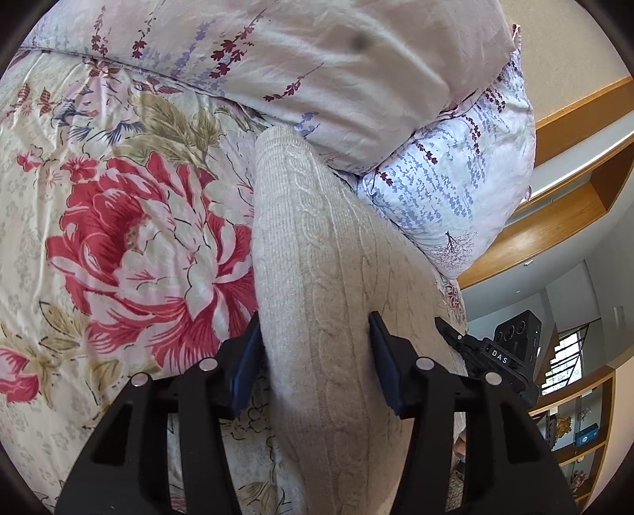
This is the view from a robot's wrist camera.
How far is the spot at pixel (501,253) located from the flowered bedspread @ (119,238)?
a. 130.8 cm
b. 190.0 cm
b. 190.0 cm
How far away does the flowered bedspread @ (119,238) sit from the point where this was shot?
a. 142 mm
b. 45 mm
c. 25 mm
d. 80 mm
d. 80 mm
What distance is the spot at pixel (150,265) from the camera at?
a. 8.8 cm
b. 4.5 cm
a. 8.8 cm
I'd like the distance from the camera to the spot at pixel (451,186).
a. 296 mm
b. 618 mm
a. 296 mm
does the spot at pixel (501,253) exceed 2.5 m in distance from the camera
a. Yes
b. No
b. No
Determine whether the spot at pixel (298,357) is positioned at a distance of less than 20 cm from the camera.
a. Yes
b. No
a. Yes
